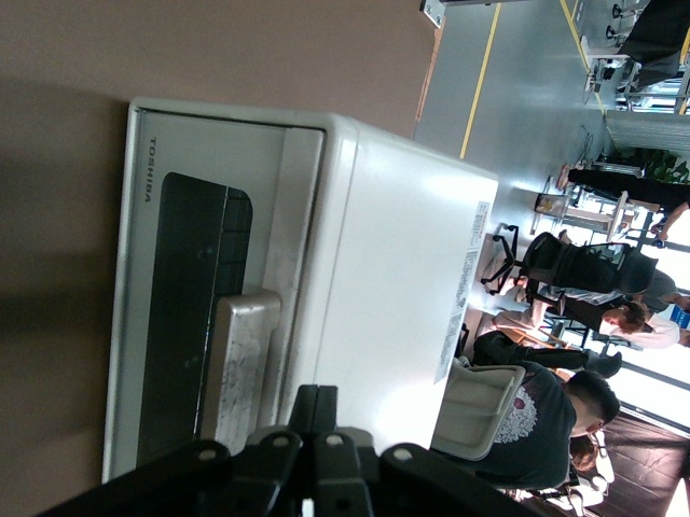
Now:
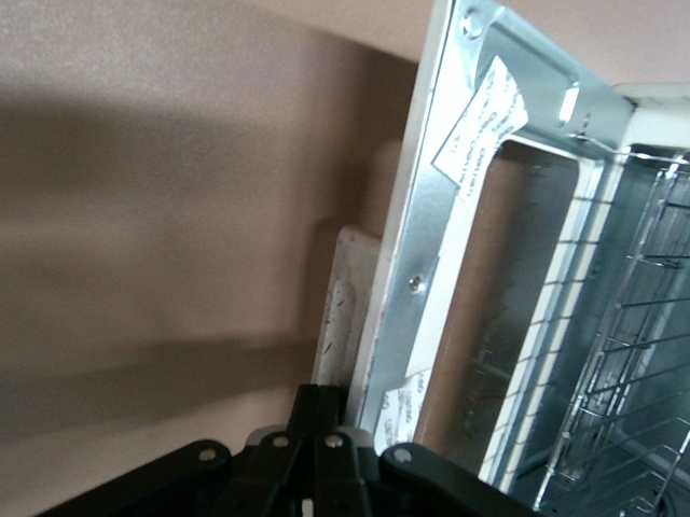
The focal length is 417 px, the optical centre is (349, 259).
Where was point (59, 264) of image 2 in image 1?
out of view
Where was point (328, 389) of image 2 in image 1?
on the gripper
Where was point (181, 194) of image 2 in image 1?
out of view
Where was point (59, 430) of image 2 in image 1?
out of view
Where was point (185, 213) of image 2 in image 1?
out of view
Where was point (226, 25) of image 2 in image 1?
out of view
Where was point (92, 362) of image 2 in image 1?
out of view
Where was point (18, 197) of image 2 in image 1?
out of view
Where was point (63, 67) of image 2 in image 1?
out of view
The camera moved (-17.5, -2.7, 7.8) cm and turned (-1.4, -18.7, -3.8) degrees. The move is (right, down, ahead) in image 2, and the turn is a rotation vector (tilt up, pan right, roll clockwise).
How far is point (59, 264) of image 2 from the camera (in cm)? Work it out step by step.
In image 1: out of view, so can't triangulate
Estimated depth ~ 13.1 cm
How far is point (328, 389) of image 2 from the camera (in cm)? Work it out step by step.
In image 1: it moves with the camera, so can't triangulate
Estimated depth ~ 14.2 cm
